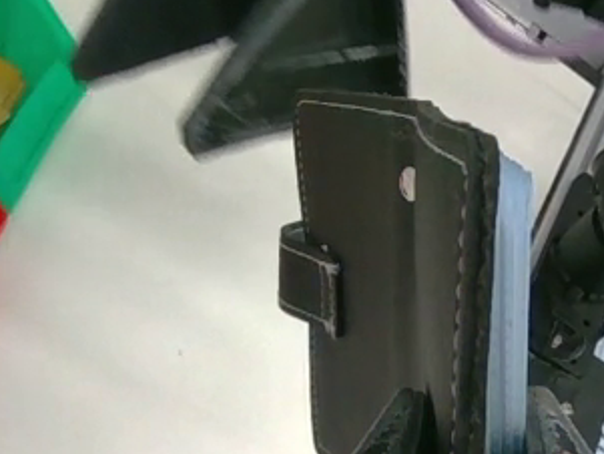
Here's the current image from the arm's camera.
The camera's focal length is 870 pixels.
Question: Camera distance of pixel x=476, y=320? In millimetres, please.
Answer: 111 millimeters

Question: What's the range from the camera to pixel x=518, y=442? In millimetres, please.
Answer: 105 millimeters

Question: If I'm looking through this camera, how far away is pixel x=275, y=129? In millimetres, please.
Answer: 316 millimeters

